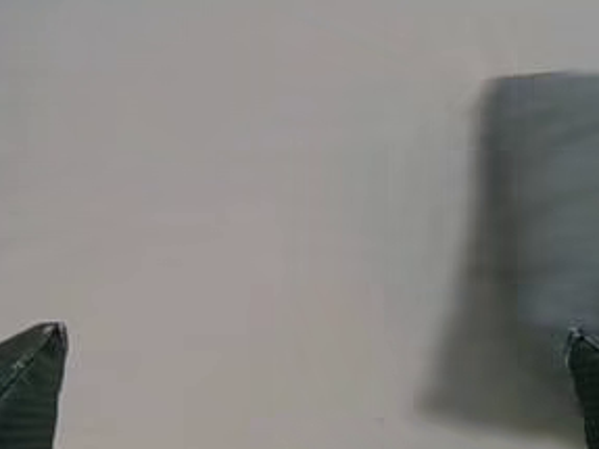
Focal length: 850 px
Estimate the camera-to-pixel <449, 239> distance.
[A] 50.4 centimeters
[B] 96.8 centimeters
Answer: [A]
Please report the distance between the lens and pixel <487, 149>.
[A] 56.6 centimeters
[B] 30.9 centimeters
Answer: [A]
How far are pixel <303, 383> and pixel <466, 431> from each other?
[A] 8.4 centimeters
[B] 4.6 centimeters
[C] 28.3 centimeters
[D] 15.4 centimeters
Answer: [A]
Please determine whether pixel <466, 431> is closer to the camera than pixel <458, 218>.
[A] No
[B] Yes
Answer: [B]
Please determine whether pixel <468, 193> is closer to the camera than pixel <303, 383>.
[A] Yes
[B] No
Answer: [B]
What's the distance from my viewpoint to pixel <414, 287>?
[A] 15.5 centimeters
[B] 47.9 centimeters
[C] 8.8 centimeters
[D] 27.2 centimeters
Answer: [B]
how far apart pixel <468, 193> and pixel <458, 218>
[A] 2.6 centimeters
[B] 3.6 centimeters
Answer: [A]
